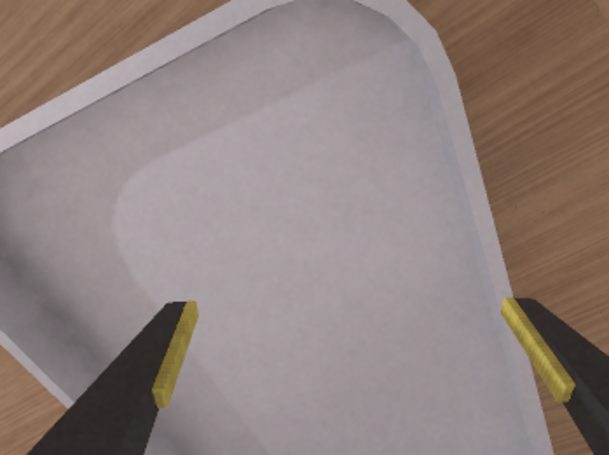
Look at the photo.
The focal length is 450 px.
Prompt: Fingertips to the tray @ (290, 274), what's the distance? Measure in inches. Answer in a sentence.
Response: The separation between the fingertips and the tray @ (290, 274) measures 4.0in.

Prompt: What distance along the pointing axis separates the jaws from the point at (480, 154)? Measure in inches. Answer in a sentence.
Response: Only counting the approach direction, the point at (480, 154) is forward of the fingertip plane by 3.5in.

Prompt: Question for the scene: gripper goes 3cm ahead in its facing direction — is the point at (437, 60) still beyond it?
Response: yes

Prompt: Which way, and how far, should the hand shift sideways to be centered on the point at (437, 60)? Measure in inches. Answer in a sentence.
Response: Seen from the wrist camera, the point at (437, 60) is offset from the fingertips by 1.1in to the right.

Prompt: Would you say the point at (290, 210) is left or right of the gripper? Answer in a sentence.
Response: With respect to the fingers, the point at (290, 210) is located on the left.

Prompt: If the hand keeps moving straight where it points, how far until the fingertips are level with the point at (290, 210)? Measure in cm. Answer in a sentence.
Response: The approach-axis offset between the TCP and the point at (290, 210) is 8.9cm.

